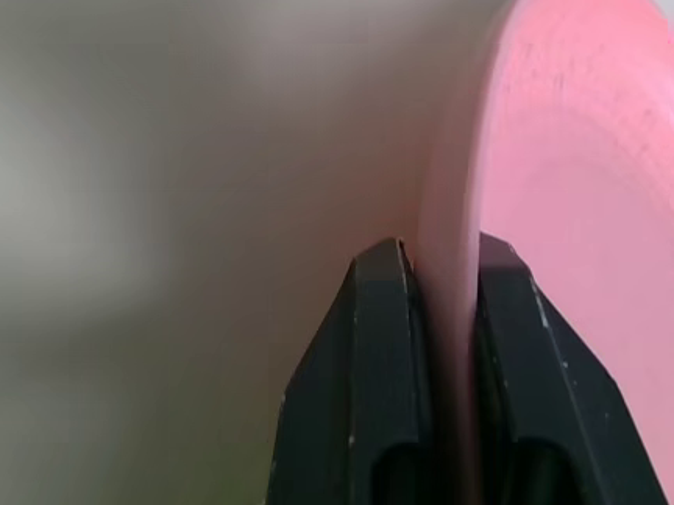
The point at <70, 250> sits 3.7 inches from the camera.
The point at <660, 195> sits 7.3 inches from the camera.
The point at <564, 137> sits 5.9 inches from the camera.
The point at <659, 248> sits 7.1 inches from the camera.
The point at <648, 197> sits 7.1 inches from the camera.
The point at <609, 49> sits 6.6 inches from the camera.
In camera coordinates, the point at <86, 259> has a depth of 3.8 inches.
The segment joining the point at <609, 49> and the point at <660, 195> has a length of 2.0 inches.
